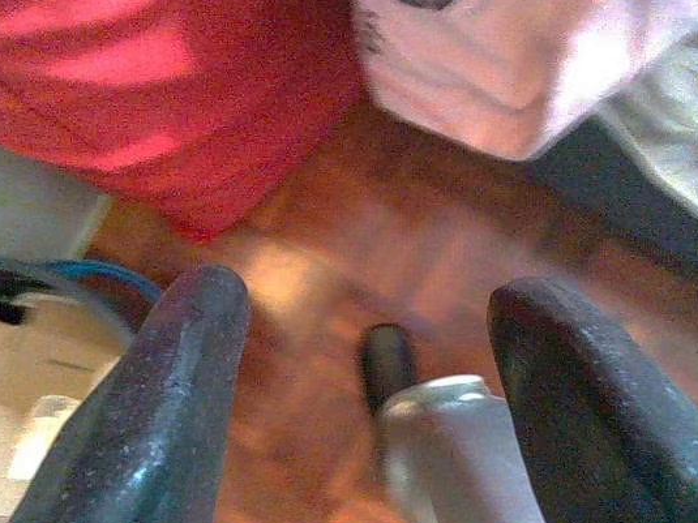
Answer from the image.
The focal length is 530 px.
Q: Depth-wise, which is further back, the red cushion at [132, 76] or pixel [566, 37]?
A: red cushion at [132, 76]
Q: From the camera, how far is the wooden floor at [341, 257] in centimeters? Number only.
A: 66.4
Q: how far away is pixel [231, 153] from the camera in this shot
[centimeters] Number only.
A: 47.5
Q: Say how far the red cushion at [132, 76] is from the wooden floor at [341, 257]. [centimeters] Number only.
A: 37.8
Q: Not the pixel distance, the real one: how far is pixel [467, 234] from pixel [566, 37] in centimeters? Number only.
A: 42.9
Q: Is the camera closer to pixel [360, 29] than to pixel [529, 467]? Answer yes or no.
A: no
